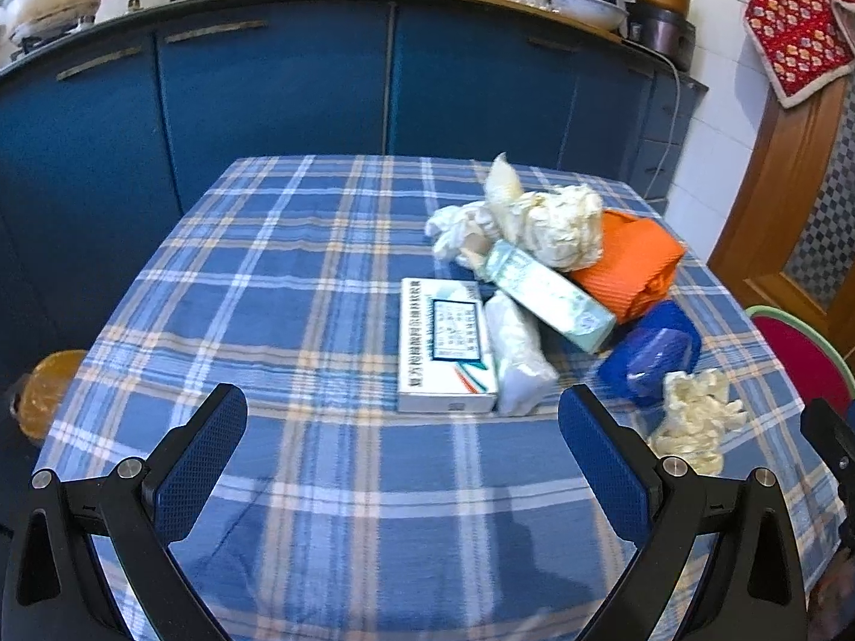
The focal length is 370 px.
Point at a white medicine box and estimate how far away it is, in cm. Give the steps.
Position in the image: (447, 347)
Edges: (399, 345), (490, 347)
Size in pixels = sqrt((490 - 399)**2 + (347 - 345)**2) = 91 px
Actual size ~ 4.9 cm
Distance from the camera = focal length * actual size / size in pixels = 370 * 4.9 / 91 = 19.9 cm
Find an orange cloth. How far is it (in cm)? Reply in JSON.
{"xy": [630, 259], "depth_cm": 20.3}
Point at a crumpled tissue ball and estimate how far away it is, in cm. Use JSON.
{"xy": [695, 418], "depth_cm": 14.1}
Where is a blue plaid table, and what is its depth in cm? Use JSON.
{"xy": [293, 289], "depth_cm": 25.4}
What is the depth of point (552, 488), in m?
0.149
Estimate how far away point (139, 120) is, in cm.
42.2
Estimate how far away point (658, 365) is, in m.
0.169
